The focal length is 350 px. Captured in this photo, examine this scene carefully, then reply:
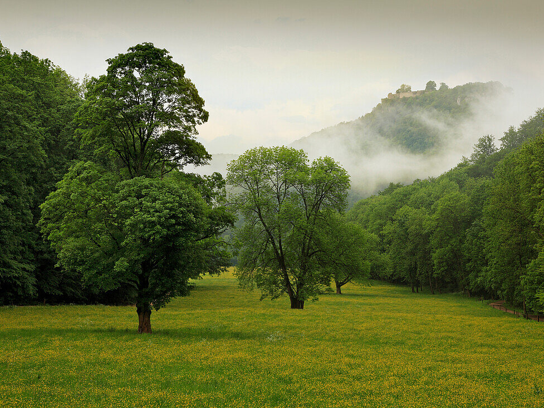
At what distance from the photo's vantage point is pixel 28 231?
3762cm

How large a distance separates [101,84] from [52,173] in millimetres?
19863

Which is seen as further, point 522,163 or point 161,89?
point 522,163

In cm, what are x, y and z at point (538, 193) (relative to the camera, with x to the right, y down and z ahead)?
(2736, -108, 3548)

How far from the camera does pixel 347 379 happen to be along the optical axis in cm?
1416

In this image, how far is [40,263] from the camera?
130 feet

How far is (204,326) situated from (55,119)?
30.3m

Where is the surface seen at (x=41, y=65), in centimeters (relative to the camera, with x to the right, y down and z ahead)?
(-2741, -1644, 4324)

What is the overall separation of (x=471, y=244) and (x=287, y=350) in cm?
5822

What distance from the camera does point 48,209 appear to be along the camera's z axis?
22.4m

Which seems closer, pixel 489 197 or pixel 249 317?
pixel 249 317

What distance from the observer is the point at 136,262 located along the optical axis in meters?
21.1

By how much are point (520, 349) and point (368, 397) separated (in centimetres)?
1473

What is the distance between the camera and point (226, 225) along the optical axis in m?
26.0

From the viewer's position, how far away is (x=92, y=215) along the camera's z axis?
21.9 m

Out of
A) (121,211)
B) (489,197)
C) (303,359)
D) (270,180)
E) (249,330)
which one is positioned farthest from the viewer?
(489,197)

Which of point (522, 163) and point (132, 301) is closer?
point (522, 163)

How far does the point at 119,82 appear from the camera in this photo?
78.0 ft

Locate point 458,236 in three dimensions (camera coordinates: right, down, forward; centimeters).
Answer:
(3794, 658, 7074)

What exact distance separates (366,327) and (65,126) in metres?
38.8

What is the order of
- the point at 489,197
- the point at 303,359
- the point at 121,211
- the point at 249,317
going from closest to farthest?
1. the point at 303,359
2. the point at 121,211
3. the point at 249,317
4. the point at 489,197

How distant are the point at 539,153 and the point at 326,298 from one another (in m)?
41.7

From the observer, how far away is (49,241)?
38944 mm
